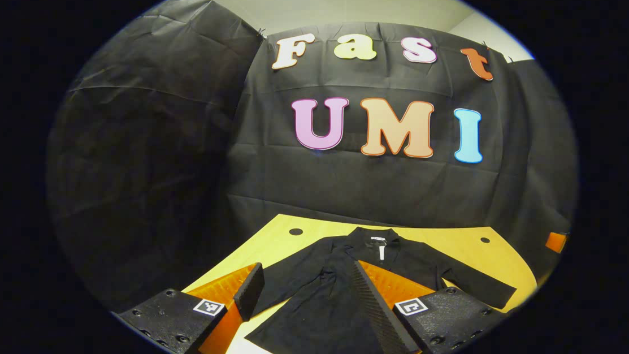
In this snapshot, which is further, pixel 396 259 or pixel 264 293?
pixel 396 259

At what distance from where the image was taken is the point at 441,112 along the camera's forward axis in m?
0.613

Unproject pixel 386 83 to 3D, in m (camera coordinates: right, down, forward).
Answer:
(0.345, -0.501, 0.693)

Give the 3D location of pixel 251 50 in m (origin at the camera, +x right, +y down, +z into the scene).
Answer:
(-0.416, -0.971, 0.852)

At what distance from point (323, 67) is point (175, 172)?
92.6 centimetres

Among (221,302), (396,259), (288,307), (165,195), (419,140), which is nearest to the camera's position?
(221,302)

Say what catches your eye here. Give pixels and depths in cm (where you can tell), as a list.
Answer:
- black jacket (321,319)
- yellow wooden table (446,245): 49.5 cm

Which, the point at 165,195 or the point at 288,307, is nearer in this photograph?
the point at 288,307

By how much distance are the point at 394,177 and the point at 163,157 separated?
989mm

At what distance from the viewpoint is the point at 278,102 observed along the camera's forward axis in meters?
0.927

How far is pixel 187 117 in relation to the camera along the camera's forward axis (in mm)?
586

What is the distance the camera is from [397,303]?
6.8 cm

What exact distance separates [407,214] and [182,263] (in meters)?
1.118

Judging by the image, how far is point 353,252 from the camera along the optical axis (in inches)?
19.85

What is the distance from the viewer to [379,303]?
0.073 m

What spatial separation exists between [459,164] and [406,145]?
0.953ft

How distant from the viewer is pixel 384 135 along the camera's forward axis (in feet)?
2.477

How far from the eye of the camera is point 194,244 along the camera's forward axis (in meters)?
0.693
